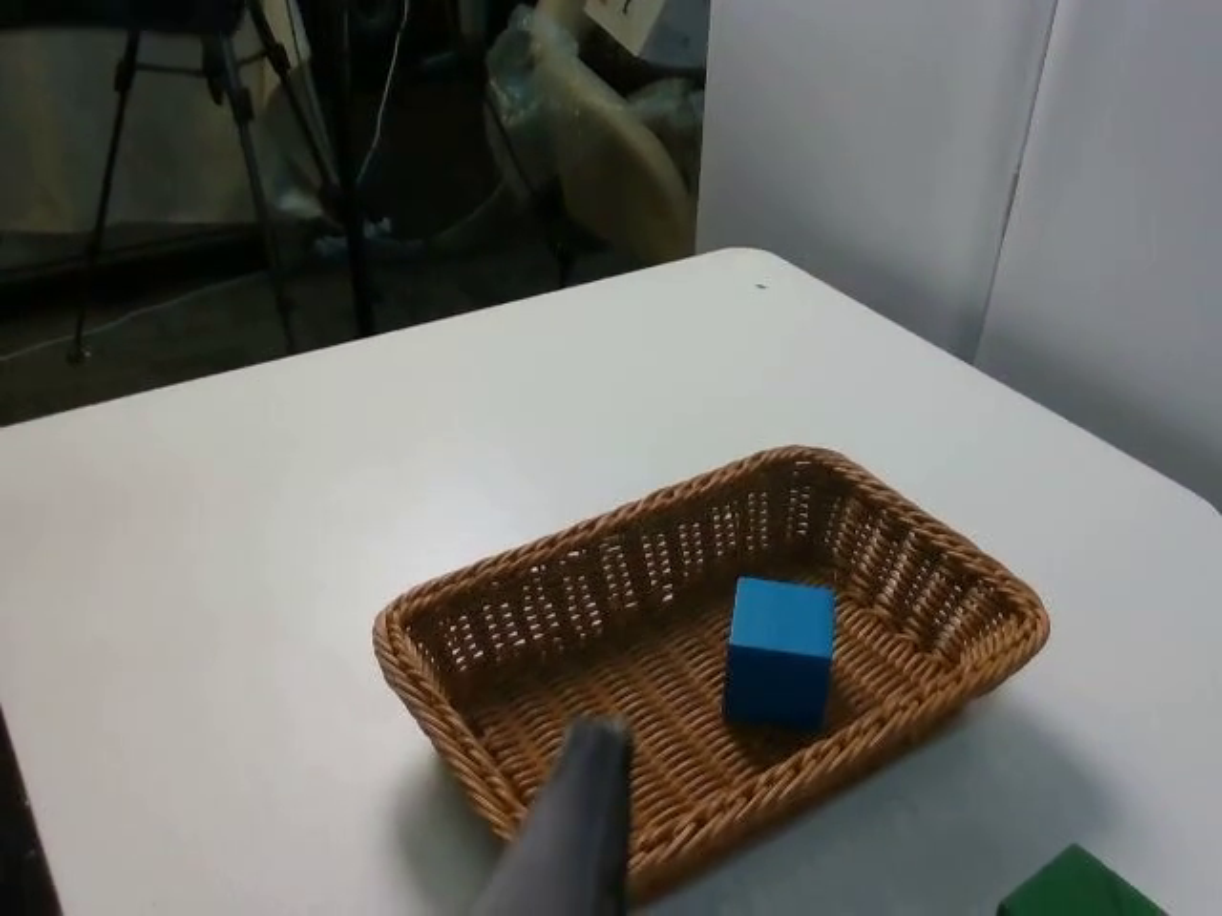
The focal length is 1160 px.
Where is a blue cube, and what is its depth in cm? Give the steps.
Position in the image: (783, 630)
Endpoints: (771, 724), (789, 583)
Span in pixels = √((789 - 771)² + (724 - 583)²) = 142 px
Actual span ≈ 7.0 cm
Depth = focal length × actual span / span in pixels = 1160 × 7.0 / 142 = 57.2 cm
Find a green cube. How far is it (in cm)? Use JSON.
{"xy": [1075, 886], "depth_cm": 46.7}
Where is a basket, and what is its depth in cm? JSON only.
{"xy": [596, 619], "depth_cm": 63.6}
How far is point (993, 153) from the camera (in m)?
0.895
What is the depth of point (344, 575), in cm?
68.4
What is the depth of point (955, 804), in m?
0.562
